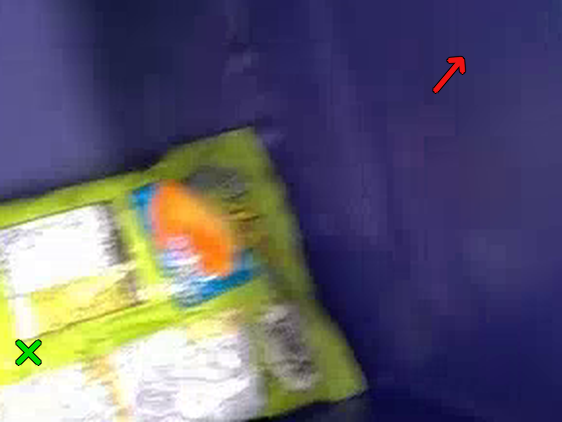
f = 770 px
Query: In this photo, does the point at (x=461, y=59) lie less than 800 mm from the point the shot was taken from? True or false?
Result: True.
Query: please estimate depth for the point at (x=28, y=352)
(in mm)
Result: 361 mm.
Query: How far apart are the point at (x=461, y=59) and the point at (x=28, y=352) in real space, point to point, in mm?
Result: 240 mm.
